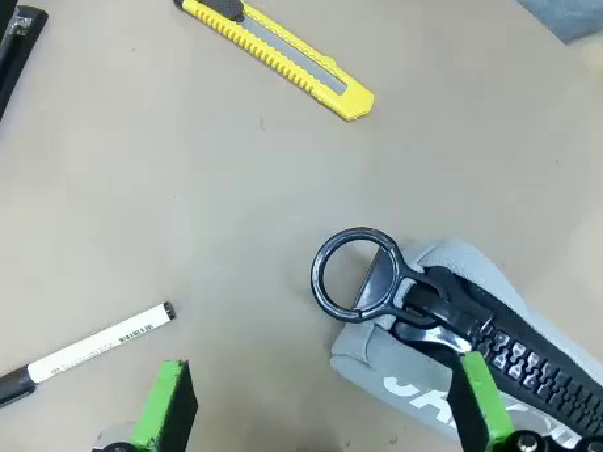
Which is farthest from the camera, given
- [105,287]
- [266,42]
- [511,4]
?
[511,4]

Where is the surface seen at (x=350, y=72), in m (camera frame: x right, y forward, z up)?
(0.030, 0.278, 0.094)

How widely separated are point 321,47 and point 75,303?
20.9 centimetres

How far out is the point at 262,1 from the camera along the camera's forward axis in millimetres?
278

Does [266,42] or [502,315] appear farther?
[266,42]

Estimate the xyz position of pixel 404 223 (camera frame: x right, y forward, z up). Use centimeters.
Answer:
(5.9, 26.6, 0.2)

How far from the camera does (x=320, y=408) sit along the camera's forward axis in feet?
0.799

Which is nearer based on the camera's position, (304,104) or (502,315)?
(502,315)

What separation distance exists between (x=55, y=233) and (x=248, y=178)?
0.114 metres

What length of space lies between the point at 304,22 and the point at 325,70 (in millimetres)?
37

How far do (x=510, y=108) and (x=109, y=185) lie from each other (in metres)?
0.258

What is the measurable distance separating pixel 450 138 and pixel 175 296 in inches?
7.42

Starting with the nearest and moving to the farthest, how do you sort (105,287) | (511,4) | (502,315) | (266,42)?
(502,315) → (105,287) → (266,42) → (511,4)

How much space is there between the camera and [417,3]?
0.964 feet

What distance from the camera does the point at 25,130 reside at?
9.65 inches

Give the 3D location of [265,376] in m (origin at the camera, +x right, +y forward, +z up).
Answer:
(-0.019, 0.243, -0.081)

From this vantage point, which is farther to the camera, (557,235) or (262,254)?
(557,235)

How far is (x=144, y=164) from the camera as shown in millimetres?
252

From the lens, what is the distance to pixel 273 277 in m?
0.252

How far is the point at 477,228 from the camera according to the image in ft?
0.894

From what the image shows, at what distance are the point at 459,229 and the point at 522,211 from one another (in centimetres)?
4.9

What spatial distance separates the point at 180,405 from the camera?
0.119 meters

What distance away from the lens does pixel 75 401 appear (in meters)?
0.226
